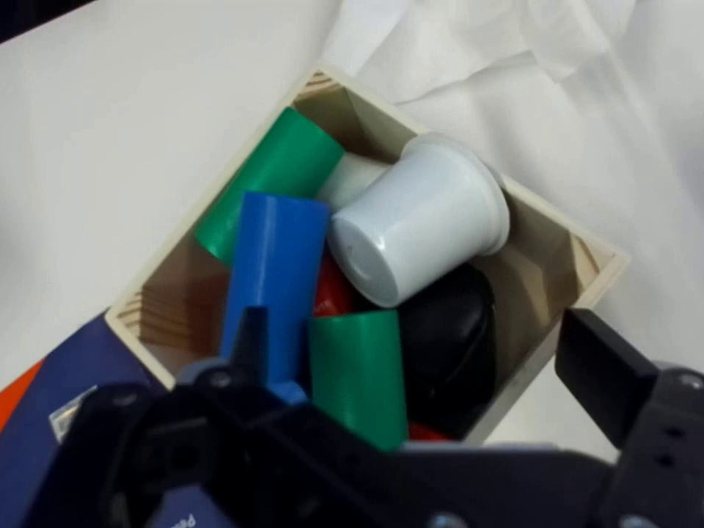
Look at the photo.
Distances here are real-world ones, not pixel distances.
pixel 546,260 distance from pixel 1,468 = 233mm
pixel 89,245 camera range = 284mm
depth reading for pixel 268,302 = 167mm
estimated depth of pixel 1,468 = 214mm
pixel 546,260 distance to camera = 199mm
